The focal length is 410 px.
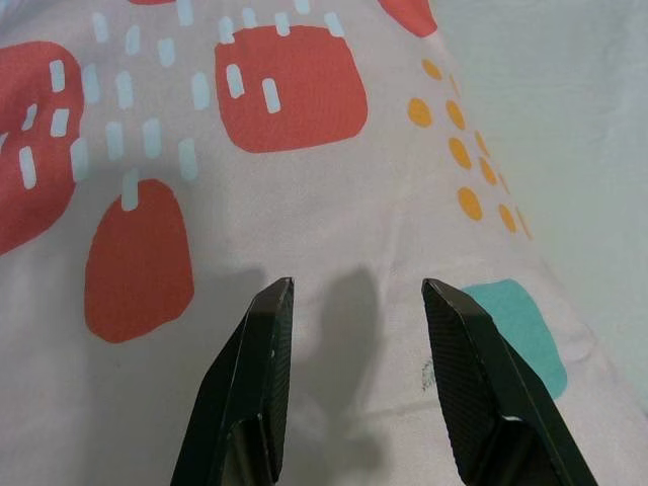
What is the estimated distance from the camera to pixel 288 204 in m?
0.166

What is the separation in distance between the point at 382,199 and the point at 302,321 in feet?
0.199

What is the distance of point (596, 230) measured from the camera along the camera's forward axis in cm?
35.2

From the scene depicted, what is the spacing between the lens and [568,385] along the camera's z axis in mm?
168

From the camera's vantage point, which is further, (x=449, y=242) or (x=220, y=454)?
(x=449, y=242)

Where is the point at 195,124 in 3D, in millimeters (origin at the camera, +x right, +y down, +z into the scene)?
(-57, -51, 181)

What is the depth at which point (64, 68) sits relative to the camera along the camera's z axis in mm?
192

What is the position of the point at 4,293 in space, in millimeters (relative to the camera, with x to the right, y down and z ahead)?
(-123, 21, 156)

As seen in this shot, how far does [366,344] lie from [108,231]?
0.110 m

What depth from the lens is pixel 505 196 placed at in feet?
0.681

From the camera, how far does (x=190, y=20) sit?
0.652ft

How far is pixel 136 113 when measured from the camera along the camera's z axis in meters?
0.184

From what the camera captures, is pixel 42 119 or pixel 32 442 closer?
pixel 32 442

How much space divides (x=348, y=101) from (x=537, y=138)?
10.34 inches

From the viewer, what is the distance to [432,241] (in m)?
0.169

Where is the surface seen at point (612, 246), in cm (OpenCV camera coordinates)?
(24.7, 0.7, 34.9)

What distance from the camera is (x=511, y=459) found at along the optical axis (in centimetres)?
7.2

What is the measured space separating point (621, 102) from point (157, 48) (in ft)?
1.398

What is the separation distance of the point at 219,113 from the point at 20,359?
0.122 meters

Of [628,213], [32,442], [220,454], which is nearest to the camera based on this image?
[220,454]

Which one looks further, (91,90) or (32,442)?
(91,90)

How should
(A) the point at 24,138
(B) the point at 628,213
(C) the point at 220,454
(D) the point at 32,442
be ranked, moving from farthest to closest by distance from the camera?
(B) the point at 628,213
(A) the point at 24,138
(D) the point at 32,442
(C) the point at 220,454

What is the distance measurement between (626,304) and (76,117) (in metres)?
0.406
